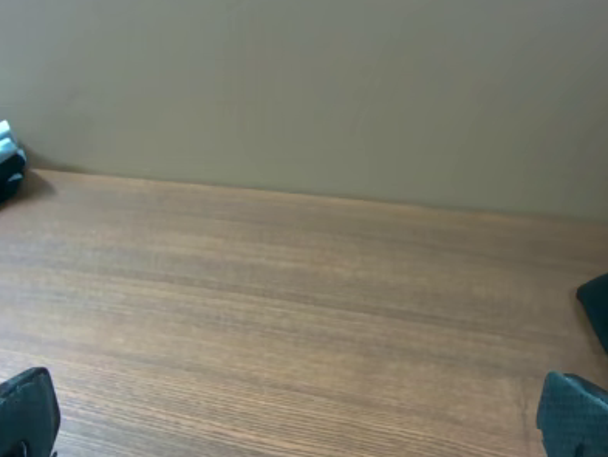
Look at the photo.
Prompt: Find out if the plain wall seen at column 314, row 59 is farther than 20 centimeters from the camera
Response: Yes.

Prompt: How far away from the viewer does the point at column 596, row 106 sit? Roughly is fine.
Response: 52 centimeters.

Prompt: Check which of the point at column 263, row 146 and the point at column 302, row 454 is farther from the camera.
Response: The point at column 263, row 146.

Prompt: Is the point at column 505, row 257 or the point at column 415, row 343 the nearer one?
Response: The point at column 415, row 343.

Prompt: Kindly provide the distance between the point at column 590, row 31 and the plain wall seen at column 314, row 59. Roughly is fine.
Response: 29 centimeters.

Prompt: need distance the point at column 415, row 343 to the point at column 427, row 50
Roughly is fine.
Response: 32 centimeters.

